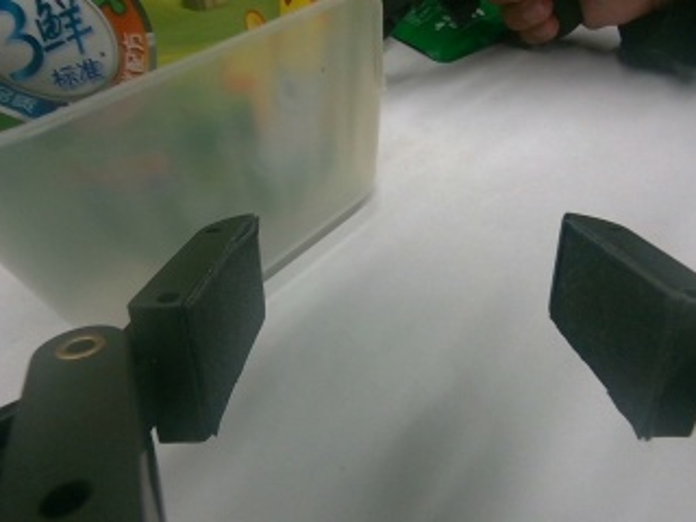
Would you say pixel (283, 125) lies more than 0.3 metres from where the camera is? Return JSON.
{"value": false}
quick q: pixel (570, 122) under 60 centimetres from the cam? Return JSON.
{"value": true}
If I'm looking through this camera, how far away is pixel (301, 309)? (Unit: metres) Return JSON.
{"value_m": 0.173}
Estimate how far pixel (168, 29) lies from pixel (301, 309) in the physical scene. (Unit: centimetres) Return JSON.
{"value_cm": 9.7}
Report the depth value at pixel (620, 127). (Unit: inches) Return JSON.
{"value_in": 9.2}
